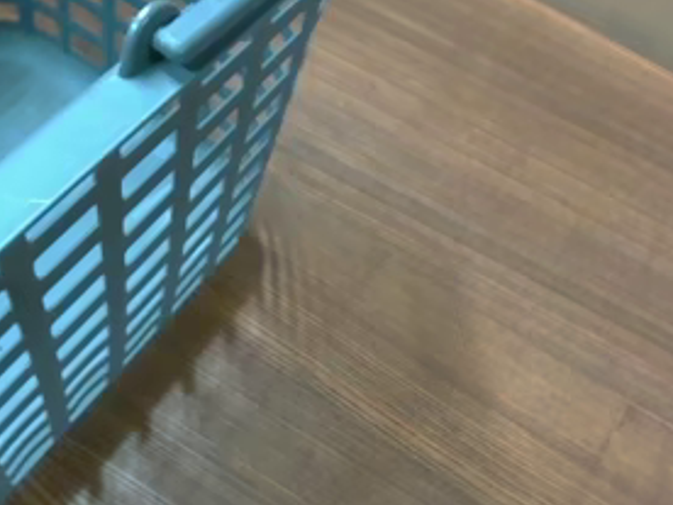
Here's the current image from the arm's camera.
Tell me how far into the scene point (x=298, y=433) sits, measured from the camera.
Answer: about 428 mm
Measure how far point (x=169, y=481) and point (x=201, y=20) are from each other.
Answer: about 286 mm
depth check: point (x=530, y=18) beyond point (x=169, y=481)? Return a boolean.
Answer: true
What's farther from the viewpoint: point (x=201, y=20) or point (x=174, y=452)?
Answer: point (x=174, y=452)
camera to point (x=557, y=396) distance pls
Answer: about 466 mm
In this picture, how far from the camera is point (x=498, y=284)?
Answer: about 499 mm
